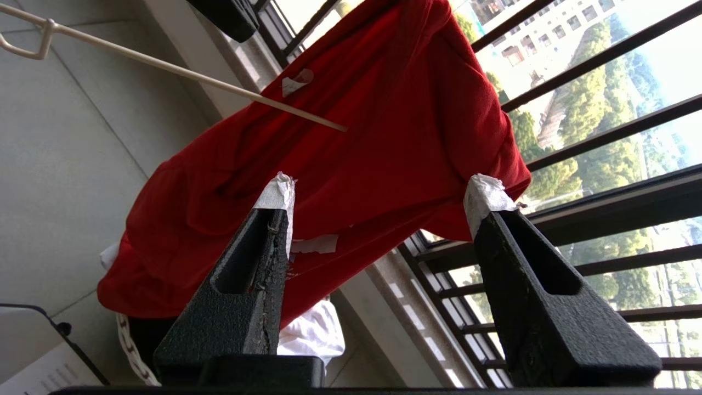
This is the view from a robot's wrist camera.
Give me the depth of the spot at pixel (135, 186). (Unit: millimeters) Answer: 909 mm
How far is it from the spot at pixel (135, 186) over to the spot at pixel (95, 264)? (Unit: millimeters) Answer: 215 mm
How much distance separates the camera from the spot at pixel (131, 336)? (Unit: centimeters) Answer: 49.9 cm
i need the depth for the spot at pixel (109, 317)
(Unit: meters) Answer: 0.774 m
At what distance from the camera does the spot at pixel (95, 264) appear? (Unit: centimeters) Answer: 79.6 cm
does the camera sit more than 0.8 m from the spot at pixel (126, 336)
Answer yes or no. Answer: no
